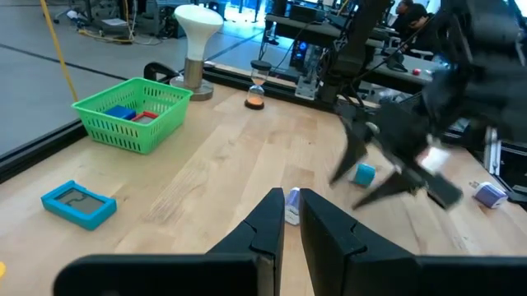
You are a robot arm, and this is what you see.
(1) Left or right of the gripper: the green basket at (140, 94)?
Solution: left
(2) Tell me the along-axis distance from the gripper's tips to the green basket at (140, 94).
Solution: 0.380 meters or so.
